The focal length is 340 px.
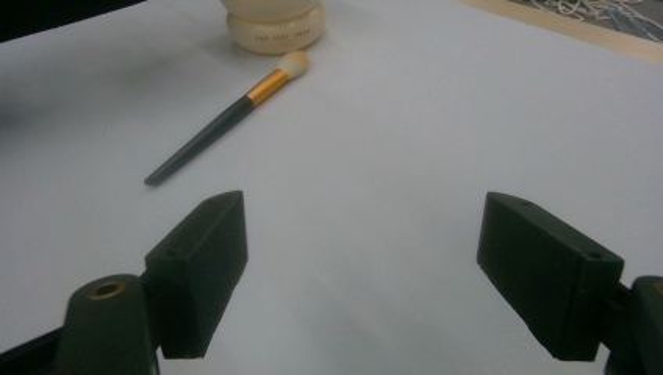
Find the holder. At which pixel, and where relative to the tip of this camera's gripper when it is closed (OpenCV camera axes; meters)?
(275, 24), offset (-0.060, -0.159, 0.204)

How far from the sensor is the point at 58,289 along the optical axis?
187 mm

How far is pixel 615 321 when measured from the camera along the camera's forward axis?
6.6 cm

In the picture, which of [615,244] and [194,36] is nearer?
[615,244]

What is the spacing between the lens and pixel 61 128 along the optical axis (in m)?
0.281

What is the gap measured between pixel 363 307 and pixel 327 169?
0.323 feet

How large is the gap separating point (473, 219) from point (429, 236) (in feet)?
0.098

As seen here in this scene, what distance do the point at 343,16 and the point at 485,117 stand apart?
222 millimetres

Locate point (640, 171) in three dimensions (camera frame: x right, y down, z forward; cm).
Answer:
(19.9, -1.0, 21.7)

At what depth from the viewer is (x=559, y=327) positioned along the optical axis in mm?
72

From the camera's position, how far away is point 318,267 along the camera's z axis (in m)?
0.188

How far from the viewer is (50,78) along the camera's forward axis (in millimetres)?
333

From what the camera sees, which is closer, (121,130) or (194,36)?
(121,130)

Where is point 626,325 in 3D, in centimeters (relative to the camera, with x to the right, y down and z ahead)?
(5.5, 2.6, 6.3)

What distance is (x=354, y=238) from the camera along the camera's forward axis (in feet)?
0.653

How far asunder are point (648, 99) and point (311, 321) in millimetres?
306

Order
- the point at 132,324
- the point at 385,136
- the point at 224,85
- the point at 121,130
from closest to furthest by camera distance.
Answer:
the point at 132,324 → the point at 385,136 → the point at 121,130 → the point at 224,85

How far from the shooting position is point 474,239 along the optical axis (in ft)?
0.632
